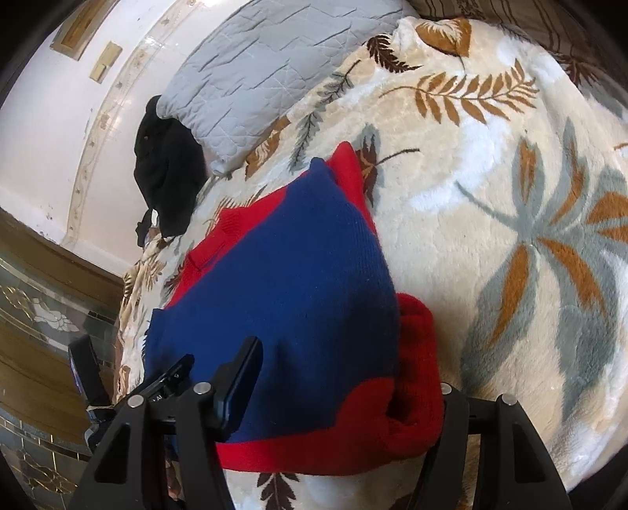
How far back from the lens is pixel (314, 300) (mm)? 141mm from the camera.
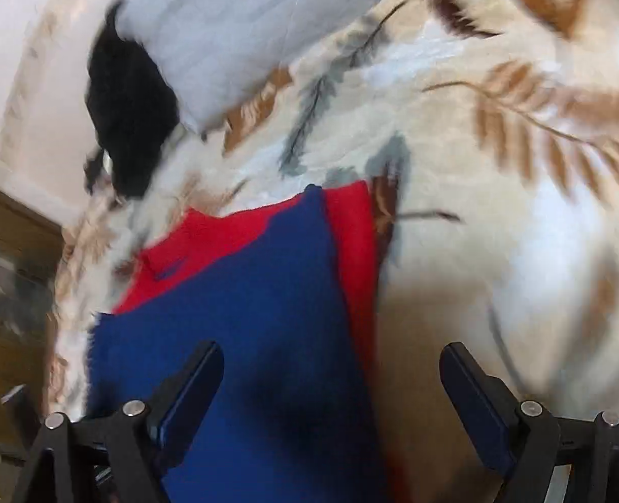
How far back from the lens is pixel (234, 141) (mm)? 373mm from the camera.
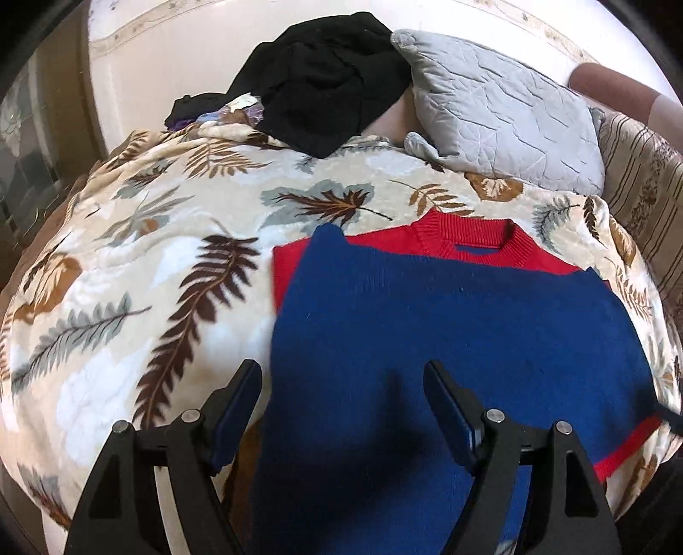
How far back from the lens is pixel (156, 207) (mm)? 286mm from the camera.
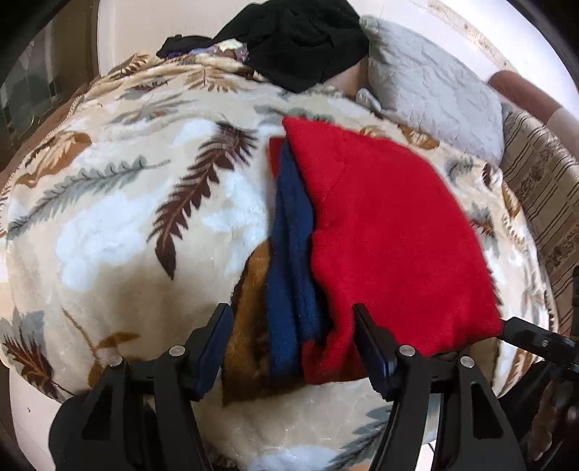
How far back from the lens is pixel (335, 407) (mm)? 118mm from the camera.
